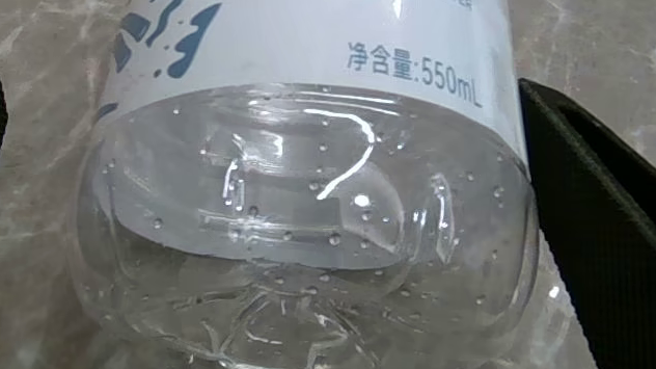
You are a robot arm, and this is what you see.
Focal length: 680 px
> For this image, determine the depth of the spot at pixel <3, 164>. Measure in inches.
5.1 in
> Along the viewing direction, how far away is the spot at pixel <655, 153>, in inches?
6.5 in
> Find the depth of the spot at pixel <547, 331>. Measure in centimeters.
14.0 cm
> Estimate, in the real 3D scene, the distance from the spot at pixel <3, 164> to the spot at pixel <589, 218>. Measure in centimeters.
10.6 cm
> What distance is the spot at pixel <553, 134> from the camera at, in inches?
4.1 in
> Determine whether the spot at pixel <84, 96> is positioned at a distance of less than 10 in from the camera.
yep
